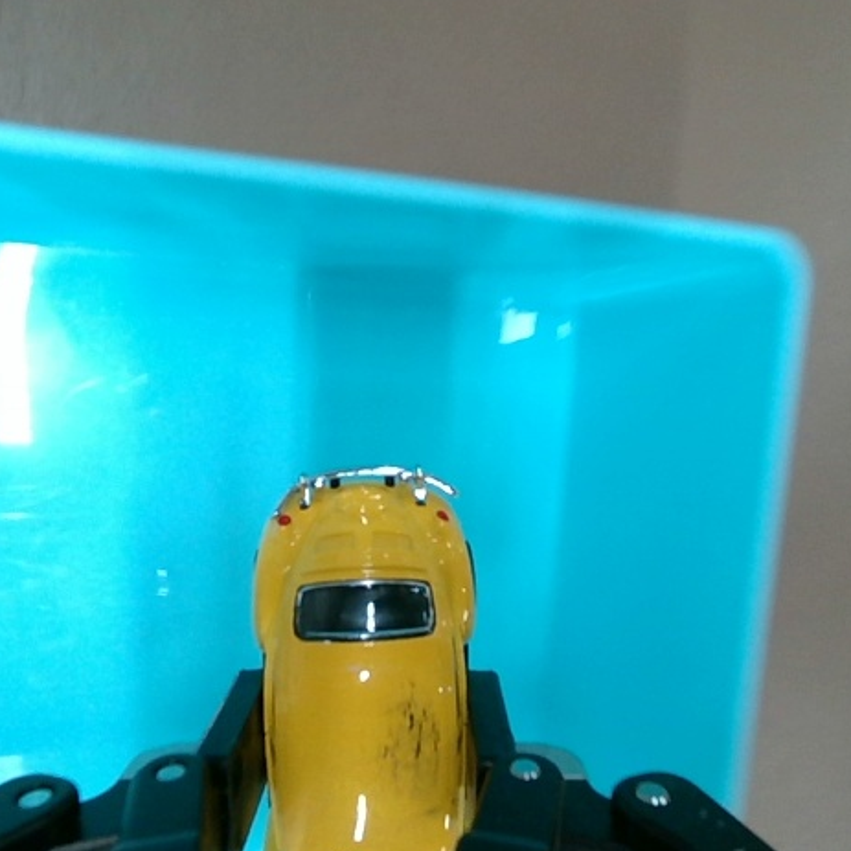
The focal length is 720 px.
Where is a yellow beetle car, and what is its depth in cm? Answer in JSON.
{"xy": [364, 565], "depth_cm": 13.1}
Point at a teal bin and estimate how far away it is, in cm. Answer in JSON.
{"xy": [92, 344], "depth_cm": 22.0}
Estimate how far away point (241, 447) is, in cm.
24.0
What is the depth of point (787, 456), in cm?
31.6
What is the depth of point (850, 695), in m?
0.347
